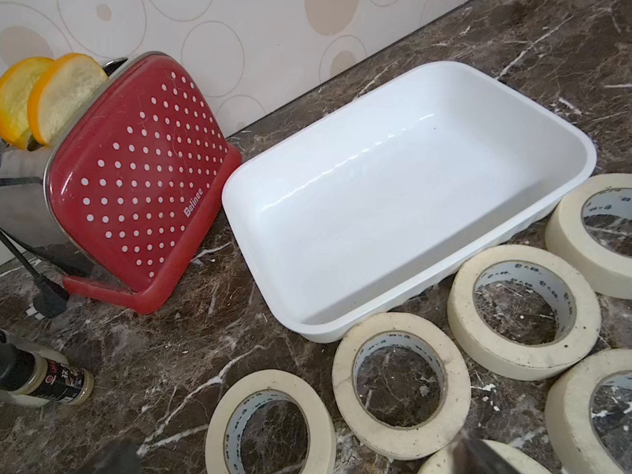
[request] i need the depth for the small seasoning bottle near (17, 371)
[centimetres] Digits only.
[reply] 32.1
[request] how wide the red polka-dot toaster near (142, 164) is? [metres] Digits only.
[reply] 0.184
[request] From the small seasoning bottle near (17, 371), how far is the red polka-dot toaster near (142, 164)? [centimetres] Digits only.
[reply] 22.8
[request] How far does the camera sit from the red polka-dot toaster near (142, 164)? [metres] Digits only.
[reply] 0.360
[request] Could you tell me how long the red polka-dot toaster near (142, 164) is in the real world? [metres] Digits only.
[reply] 0.305
